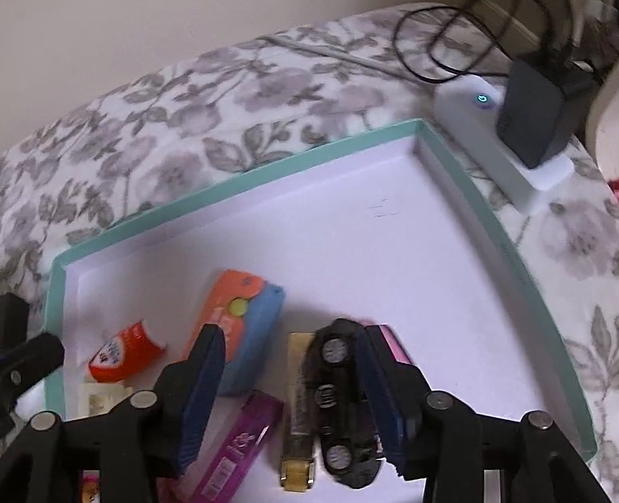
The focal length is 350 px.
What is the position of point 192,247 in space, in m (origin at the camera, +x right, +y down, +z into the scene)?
(-0.080, -0.002, 0.233)

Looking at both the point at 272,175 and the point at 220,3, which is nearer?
the point at 272,175

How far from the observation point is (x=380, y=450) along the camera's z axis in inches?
4.92

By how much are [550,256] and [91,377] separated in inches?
11.88

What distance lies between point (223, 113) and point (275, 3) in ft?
0.636

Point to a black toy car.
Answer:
(339, 404)

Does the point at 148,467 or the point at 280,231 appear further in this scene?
the point at 280,231

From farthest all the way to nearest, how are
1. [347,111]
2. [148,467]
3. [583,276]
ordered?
1. [347,111]
2. [583,276]
3. [148,467]

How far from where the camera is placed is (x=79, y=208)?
28.2 centimetres

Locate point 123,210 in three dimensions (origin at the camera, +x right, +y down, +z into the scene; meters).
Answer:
(-0.157, -0.034, 0.268)

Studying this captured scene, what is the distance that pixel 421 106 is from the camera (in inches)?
10.36

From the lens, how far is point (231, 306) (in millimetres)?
187

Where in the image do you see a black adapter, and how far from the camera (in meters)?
(539,112), 0.155 meters

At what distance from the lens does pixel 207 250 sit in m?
0.231

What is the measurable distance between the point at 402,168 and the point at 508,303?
0.116 m

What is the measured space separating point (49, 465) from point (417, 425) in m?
0.081

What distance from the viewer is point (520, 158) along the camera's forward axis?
191mm

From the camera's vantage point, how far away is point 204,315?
18.8cm

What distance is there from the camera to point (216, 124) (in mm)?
296
